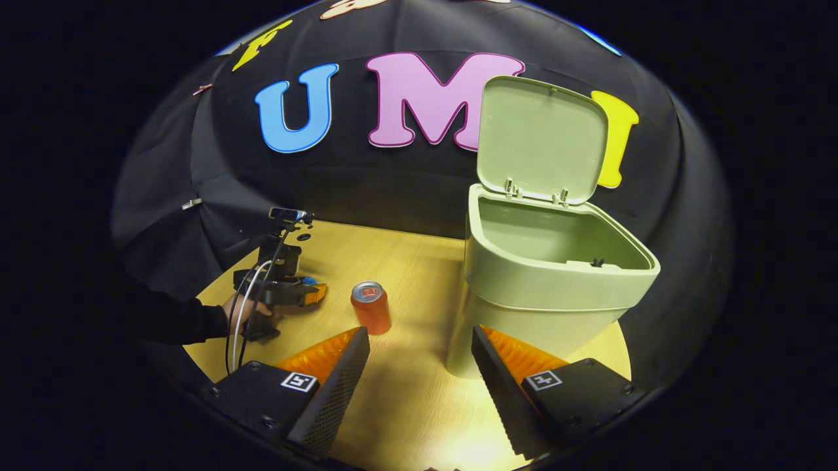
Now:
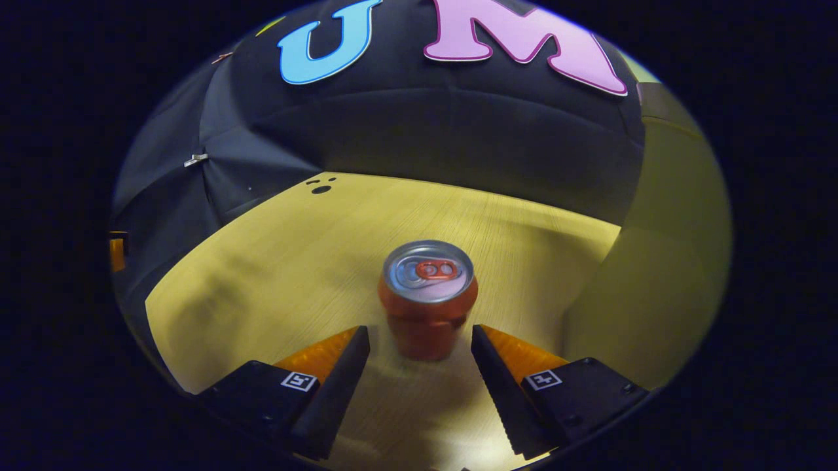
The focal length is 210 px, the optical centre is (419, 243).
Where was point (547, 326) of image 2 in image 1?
[445, 320]
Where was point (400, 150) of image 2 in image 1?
[358, 208]
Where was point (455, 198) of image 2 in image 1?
[397, 242]
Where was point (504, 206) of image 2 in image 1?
[431, 245]
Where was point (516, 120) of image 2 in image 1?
[432, 187]
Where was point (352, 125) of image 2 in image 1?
[322, 189]
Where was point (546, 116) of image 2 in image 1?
[454, 182]
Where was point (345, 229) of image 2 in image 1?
[326, 270]
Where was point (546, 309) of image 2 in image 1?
[445, 311]
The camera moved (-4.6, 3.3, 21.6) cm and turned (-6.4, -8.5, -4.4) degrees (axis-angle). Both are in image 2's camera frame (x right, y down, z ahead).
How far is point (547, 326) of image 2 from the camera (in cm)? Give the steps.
In image 1: (445, 320)
Lens distortion: too large to triangulate
Depth by eye ~ 18.8 cm
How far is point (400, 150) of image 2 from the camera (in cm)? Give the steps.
In image 1: (358, 208)
Lens distortion: too large to triangulate
Depth by eye ~ 45.6 cm
